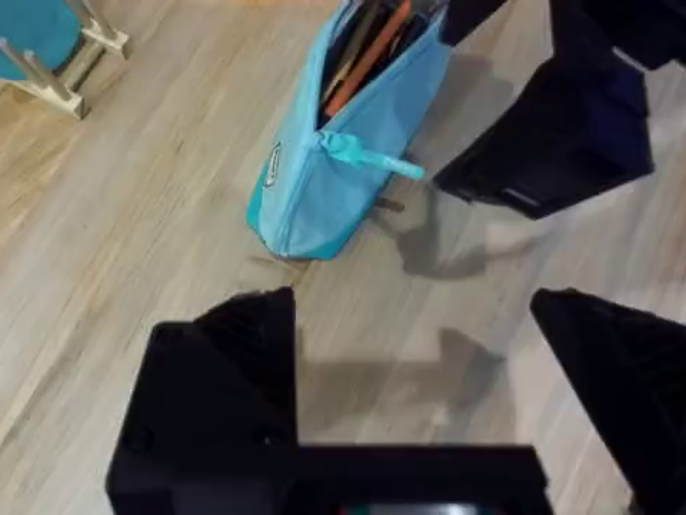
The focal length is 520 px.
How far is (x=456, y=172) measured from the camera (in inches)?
9.90

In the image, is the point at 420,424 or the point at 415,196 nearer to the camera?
the point at 420,424

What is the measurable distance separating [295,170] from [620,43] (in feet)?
0.61

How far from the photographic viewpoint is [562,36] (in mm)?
192

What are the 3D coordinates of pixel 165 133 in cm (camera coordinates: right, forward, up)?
(-15.1, 43.0, 10.5)

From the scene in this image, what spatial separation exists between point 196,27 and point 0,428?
1.201ft

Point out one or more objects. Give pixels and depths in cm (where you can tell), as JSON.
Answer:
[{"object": "bag", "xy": [343, 136], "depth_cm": 32.9}, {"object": "orange pen", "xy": [358, 76]}, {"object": "small white label", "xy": [272, 163], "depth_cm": 38.4}, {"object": "wooden stand", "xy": [56, 89], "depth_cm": 40.3}]

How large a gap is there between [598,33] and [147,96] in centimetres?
36.0

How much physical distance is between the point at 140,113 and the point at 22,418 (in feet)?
0.86

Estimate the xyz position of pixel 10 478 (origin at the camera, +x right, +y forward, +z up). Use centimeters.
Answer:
(-24.2, 35.9, -16.1)

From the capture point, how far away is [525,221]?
0.42 metres

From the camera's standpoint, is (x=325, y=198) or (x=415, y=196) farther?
(x=415, y=196)

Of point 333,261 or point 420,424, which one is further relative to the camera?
point 333,261

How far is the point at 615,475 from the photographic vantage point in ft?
1.22

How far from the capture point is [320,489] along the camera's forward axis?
0.09 meters

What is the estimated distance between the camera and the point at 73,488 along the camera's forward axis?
1.175 feet

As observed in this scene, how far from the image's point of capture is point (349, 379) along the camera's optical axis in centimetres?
38.3

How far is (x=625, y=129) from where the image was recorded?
196 mm
